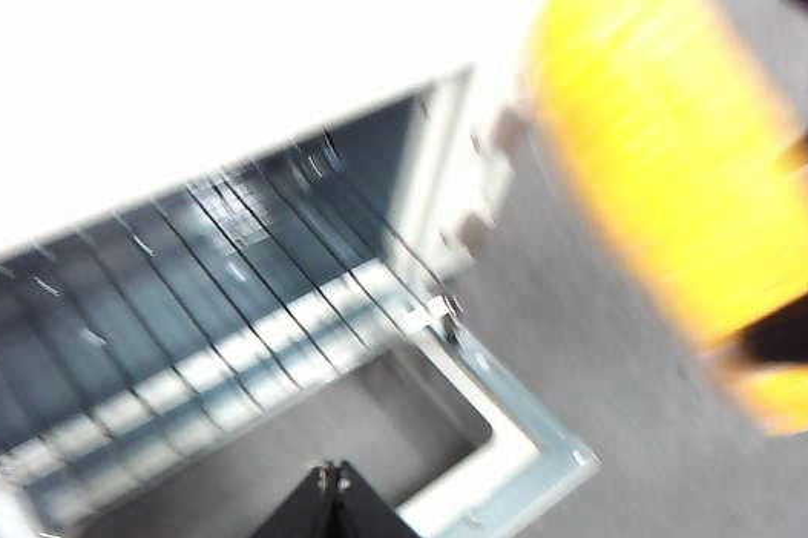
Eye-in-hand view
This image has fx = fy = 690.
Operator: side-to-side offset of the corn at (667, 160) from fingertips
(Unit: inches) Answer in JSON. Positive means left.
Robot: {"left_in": -3.3}
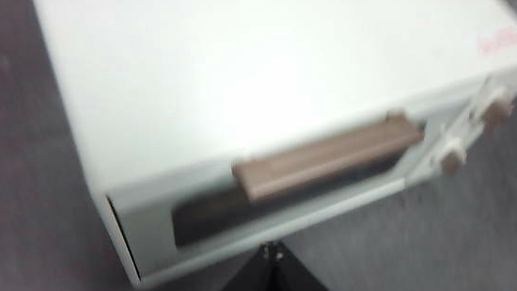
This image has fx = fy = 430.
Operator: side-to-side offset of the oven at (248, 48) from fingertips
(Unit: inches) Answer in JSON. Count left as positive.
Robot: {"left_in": 0.7}
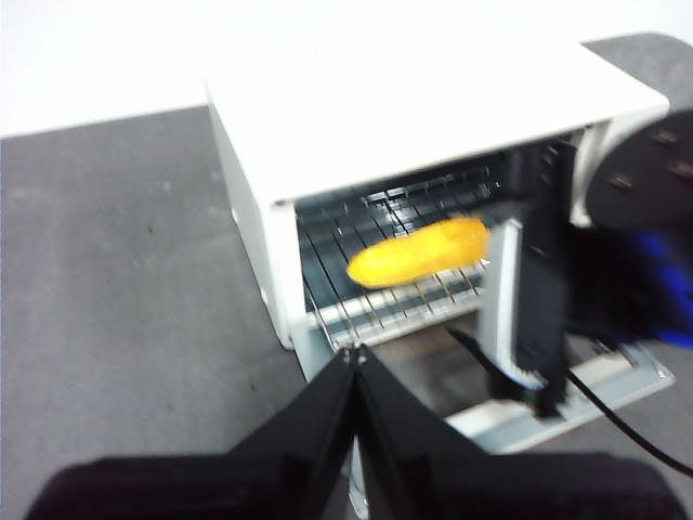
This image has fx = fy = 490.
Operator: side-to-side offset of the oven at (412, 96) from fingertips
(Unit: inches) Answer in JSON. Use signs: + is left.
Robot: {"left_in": -1.8}
